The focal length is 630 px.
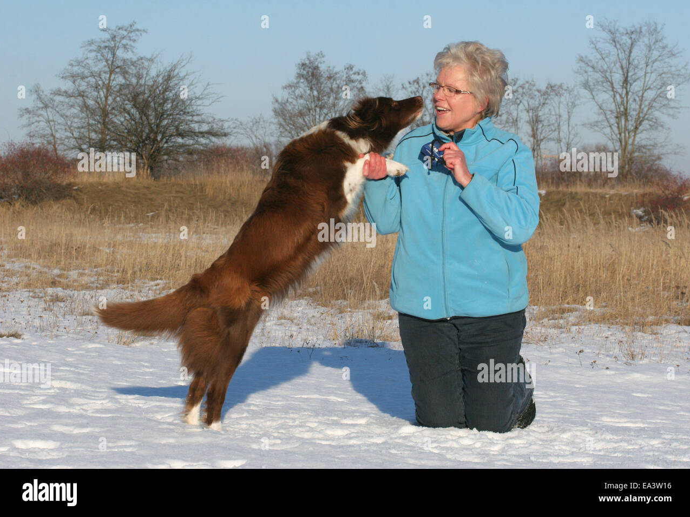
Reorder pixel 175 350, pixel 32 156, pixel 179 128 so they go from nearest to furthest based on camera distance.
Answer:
pixel 175 350, pixel 32 156, pixel 179 128

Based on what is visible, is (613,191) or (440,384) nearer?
(440,384)

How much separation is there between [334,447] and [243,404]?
1.23 metres

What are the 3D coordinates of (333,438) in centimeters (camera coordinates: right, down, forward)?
(-6, 93, 327)

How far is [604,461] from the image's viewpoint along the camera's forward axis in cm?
290

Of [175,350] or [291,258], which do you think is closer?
[291,258]

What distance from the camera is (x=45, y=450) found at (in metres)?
2.76

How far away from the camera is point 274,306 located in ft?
12.2

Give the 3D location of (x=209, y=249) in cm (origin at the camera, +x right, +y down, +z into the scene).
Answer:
(-247, -17, 1151)

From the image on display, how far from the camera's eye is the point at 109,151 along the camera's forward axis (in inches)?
923

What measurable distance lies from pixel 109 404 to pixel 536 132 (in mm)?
25171

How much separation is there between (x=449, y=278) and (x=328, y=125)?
1.37 m

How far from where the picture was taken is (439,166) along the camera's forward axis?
3473 mm

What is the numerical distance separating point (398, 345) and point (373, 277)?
3002mm

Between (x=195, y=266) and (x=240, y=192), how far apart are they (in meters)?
10.7

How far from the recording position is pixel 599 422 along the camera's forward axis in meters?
3.89

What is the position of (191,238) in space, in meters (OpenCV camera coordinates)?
(-3.10, -0.40, 12.71)

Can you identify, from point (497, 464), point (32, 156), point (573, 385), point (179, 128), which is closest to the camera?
point (497, 464)

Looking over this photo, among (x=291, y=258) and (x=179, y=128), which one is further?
(x=179, y=128)

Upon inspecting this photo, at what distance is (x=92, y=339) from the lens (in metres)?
6.31

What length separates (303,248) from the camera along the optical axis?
11.9 ft

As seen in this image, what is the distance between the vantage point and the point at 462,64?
11.1 feet

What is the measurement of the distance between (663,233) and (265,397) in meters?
10.2
